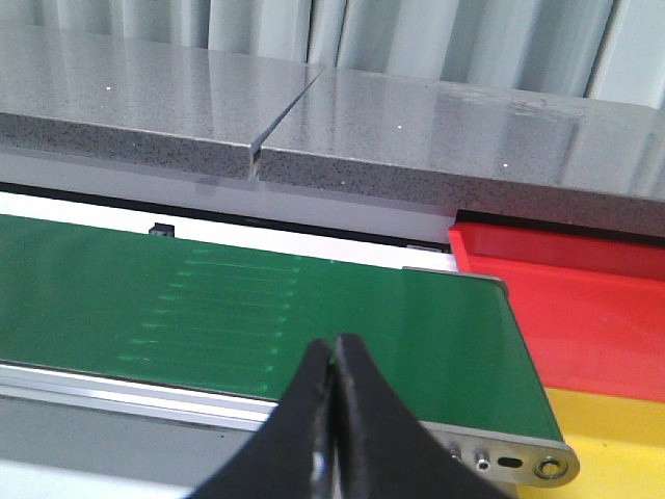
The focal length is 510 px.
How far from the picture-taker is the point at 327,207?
563mm

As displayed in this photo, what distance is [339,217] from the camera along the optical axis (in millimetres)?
569

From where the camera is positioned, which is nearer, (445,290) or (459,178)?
(445,290)

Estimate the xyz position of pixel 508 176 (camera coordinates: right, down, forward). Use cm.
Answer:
(18.3, -6.2, 52.4)

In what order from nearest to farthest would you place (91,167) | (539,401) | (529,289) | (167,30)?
(539,401), (529,289), (91,167), (167,30)

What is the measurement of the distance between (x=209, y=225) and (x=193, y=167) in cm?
6.6

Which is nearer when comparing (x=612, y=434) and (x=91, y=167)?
(x=612, y=434)

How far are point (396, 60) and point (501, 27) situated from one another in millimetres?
230

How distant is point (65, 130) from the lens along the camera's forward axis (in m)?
0.541

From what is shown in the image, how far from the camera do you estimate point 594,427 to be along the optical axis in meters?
0.342

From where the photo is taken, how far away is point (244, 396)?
255 millimetres

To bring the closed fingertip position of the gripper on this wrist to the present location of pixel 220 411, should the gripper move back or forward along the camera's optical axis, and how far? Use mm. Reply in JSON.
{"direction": "forward", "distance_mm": 139}

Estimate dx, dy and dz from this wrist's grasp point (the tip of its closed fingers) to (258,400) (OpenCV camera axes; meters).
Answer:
(-0.038, 0.049, 0.137)

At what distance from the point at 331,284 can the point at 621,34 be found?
0.983 m

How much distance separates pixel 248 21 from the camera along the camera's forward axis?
3.801 ft

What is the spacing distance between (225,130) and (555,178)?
354mm

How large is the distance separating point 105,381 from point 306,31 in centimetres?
103.0

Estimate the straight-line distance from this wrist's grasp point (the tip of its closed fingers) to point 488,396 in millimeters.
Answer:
183

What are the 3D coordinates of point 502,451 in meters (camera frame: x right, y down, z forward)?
(0.083, 0.103, 0.248)

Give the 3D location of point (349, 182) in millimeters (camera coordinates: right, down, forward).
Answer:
(21, -57, 532)

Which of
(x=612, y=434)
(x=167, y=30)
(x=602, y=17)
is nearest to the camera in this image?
(x=612, y=434)

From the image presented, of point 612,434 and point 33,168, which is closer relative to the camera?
point 612,434

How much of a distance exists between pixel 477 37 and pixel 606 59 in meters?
0.263

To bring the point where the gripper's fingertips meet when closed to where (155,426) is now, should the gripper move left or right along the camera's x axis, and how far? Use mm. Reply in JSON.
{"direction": "left", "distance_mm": 92}

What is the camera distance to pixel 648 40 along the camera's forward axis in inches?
40.09

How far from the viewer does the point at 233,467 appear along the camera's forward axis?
68mm

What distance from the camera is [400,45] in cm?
114.9
